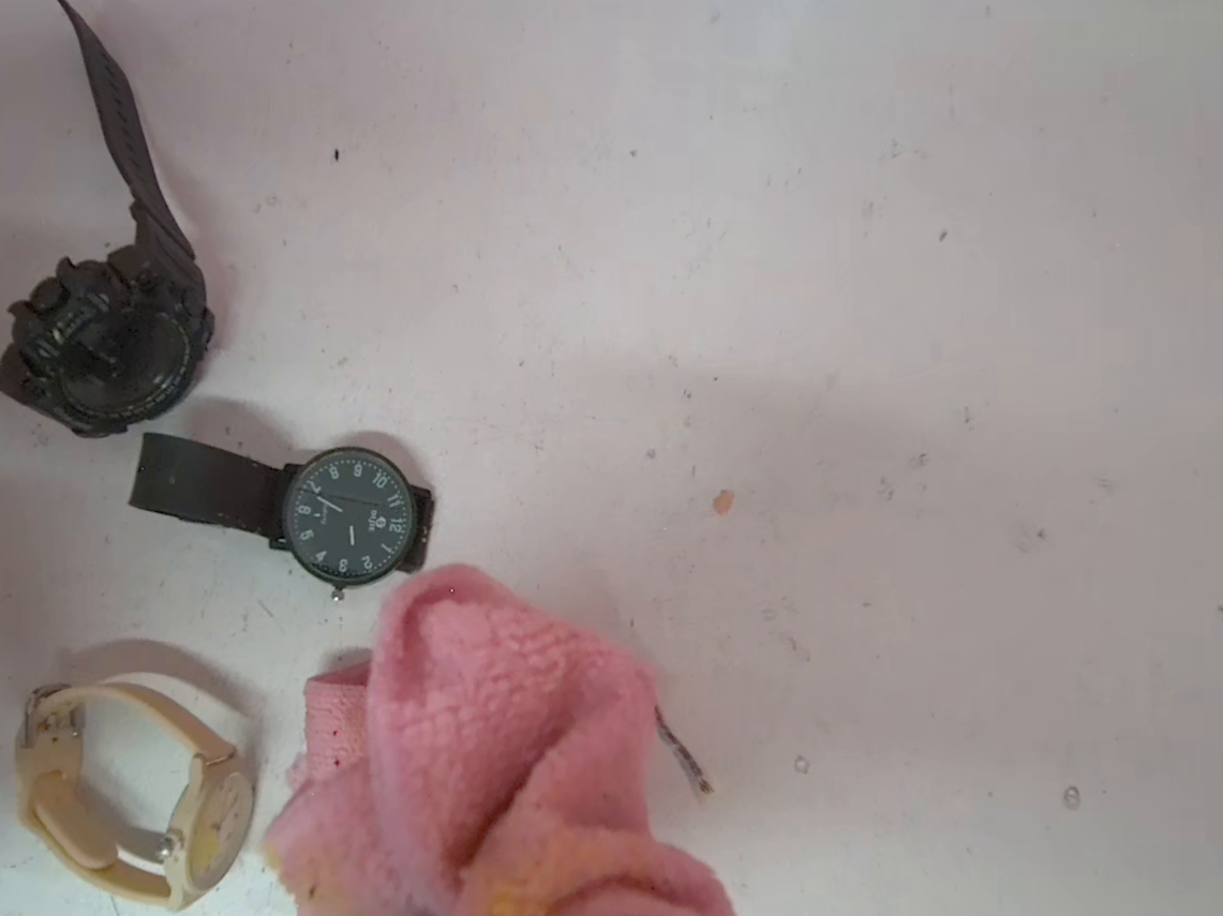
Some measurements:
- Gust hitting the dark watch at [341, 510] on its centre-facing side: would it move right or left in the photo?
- Left
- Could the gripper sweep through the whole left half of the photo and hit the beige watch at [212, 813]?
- Yes
